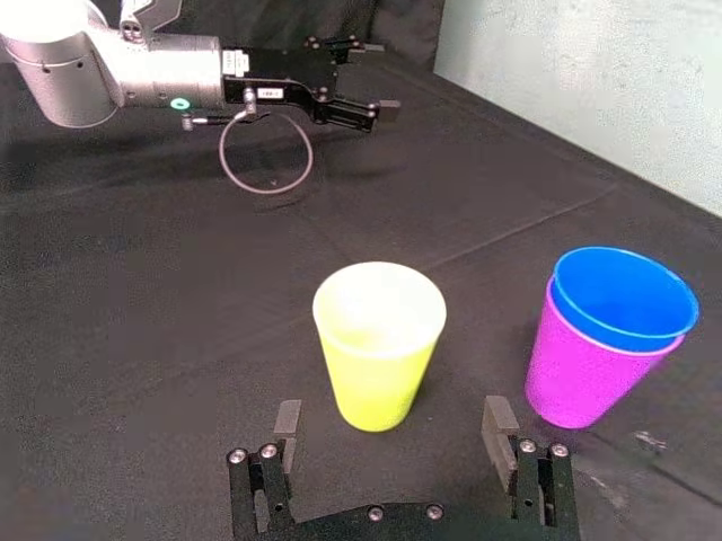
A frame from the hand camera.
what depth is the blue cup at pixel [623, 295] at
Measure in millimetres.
244 millimetres.
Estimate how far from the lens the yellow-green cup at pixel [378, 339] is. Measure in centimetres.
25.6 centimetres.
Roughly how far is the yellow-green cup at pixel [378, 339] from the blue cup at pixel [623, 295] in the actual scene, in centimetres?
13.8 centimetres.
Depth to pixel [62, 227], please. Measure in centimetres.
38.7 centimetres.
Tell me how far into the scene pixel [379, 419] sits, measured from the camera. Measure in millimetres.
243 millimetres.
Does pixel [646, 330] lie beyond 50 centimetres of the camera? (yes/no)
No.
